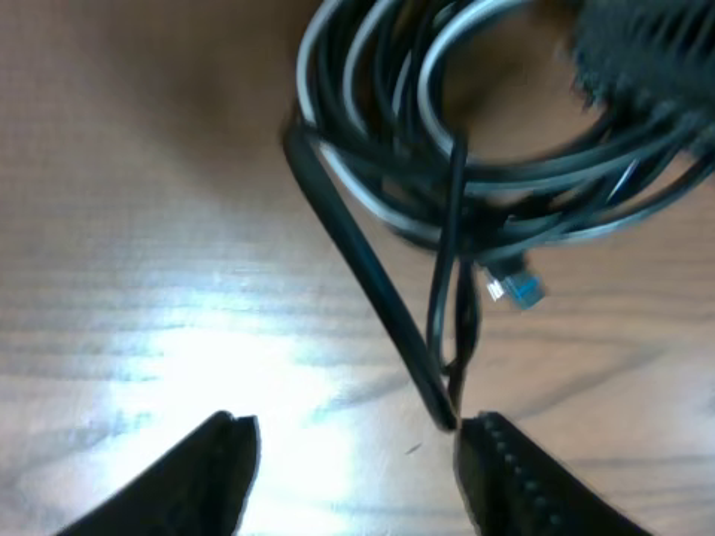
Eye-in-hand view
Which is the more faraway one, the surface at [677, 72] or the surface at [277, 143]?
the surface at [277, 143]
How far back from the lens is the surface at [84, 200]?
16.4 cm
Please compare the surface at [142, 459] and the surface at [478, 200] and say which is nearer to the camera.
the surface at [478, 200]
Less than 20 cm between the lens and the surface at [703, 429]? Reply YES or NO.
NO
How far into the scene is the surface at [5, 352], counting from the camera?
17.0 cm
Measure how far the surface at [142, 459] and the surface at [5, 352] are from each other.
6.4 cm
